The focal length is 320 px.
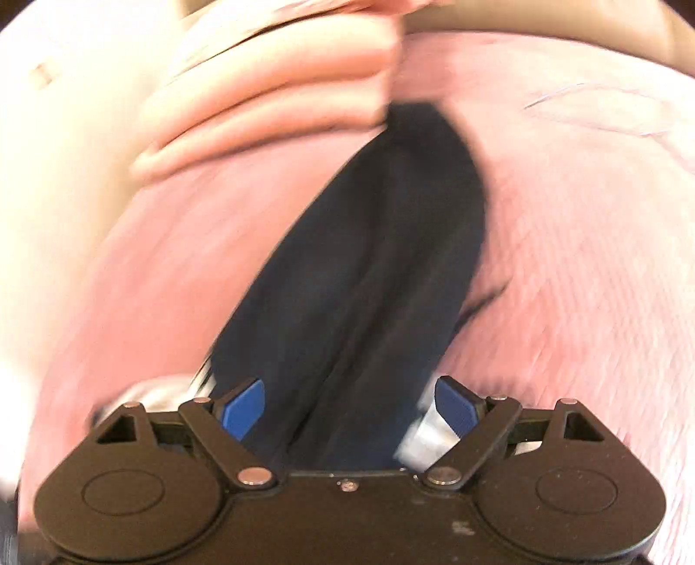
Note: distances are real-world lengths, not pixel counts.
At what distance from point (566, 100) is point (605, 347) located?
1.489ft

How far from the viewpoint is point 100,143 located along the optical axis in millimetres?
902

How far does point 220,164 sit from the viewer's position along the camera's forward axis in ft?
1.84

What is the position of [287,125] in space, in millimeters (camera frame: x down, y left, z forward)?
(-311, 119, 500)

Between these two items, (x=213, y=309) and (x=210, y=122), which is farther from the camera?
(x=210, y=122)

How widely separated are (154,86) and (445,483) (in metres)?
1.78

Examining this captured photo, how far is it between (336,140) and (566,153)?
0.35 meters

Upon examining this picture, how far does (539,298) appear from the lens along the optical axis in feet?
0.83

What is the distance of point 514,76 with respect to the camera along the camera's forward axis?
1.503 ft

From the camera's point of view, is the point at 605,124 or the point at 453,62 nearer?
the point at 605,124

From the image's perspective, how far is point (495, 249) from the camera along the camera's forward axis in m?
0.29

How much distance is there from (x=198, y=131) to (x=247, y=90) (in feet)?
0.48

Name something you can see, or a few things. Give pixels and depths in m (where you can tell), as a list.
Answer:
- hoodie (369, 261)
- peach fabric (269, 87): 0.468 m
- quilt (565, 244): 0.271 m

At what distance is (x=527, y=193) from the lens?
314 millimetres

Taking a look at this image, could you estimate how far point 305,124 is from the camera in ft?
1.63

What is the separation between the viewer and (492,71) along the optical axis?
1.583 ft

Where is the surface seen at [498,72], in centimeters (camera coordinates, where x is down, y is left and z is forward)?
(-45.9, -28.8, 47.5)
